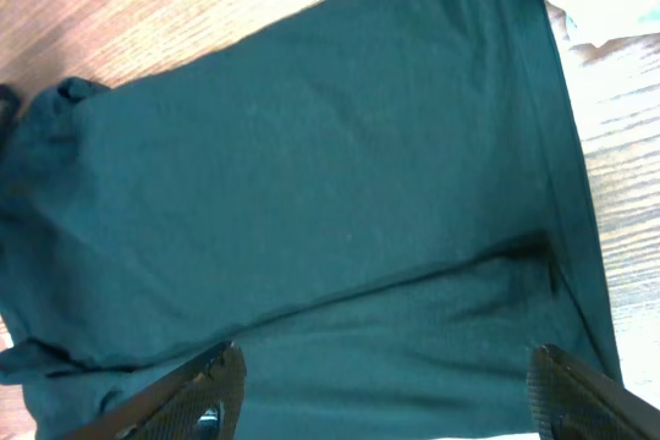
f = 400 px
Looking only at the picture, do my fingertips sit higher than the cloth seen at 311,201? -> no
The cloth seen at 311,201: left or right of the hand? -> left
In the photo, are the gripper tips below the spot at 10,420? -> no
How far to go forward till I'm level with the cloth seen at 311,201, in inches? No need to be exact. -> 8
